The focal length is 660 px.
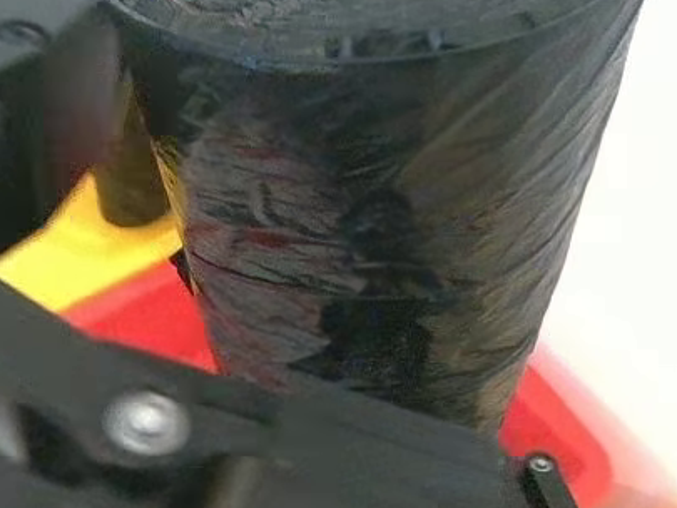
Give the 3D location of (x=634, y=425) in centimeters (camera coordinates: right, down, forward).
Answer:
(11.5, 6.7, 25.2)

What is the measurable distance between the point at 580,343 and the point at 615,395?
0.02m

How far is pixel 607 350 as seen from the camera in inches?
10.19

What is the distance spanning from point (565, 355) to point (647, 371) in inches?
1.24

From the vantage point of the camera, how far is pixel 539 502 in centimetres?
12.2

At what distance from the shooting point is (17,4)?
3.69 inches

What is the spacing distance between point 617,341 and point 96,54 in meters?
0.22

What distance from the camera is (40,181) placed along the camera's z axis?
10.2 cm

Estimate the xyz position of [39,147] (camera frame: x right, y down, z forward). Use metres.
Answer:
(-0.045, -0.016, 0.098)

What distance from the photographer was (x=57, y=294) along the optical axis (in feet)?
1.02

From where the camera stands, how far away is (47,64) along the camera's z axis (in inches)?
3.64

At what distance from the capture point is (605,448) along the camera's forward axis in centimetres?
25.4

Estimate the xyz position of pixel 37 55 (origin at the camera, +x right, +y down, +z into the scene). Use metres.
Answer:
(-0.041, -0.027, 0.090)

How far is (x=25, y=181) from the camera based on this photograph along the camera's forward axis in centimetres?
9.8

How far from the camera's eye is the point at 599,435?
25.6 cm
